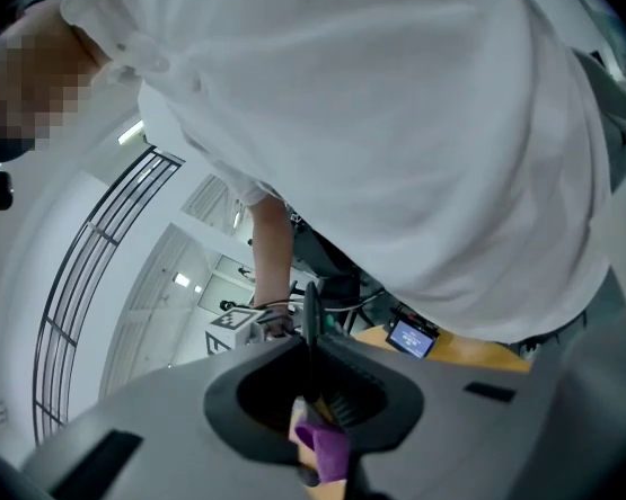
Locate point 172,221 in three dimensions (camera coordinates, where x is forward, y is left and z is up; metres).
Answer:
(1.829, 1.835, 0.384)

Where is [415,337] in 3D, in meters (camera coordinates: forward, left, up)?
(0.362, -0.258, -0.218)

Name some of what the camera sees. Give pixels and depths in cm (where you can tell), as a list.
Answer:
- calculator (412, 339): 36.5 cm
- cloth (326, 449)

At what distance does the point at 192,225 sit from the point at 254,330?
235.6cm

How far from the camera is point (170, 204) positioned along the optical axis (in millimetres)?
1857

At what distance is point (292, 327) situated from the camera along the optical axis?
23.5 centimetres

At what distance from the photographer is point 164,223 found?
5.811 feet

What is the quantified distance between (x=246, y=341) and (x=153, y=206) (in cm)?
264.3

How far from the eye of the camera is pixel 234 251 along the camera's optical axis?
2152 mm

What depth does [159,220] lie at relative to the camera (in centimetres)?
174.5

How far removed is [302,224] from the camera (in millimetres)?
1274

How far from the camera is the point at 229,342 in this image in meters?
0.181

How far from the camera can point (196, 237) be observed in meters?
1.959
